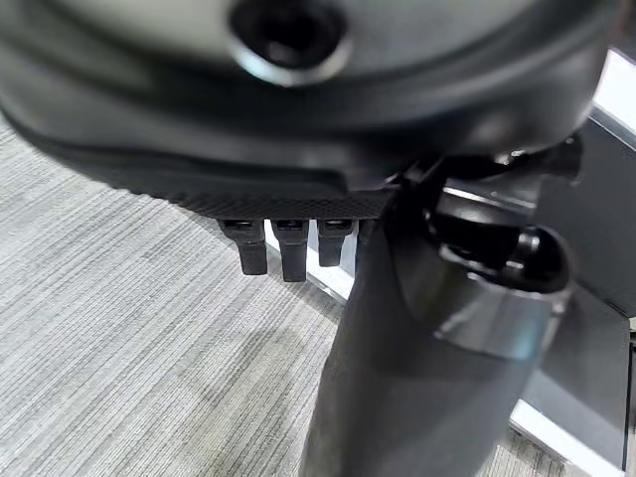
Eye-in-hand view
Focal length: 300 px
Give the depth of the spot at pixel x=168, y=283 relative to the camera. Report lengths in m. 0.506
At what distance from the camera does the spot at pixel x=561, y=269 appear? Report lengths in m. 0.067
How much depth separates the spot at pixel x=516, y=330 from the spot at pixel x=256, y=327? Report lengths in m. 0.440
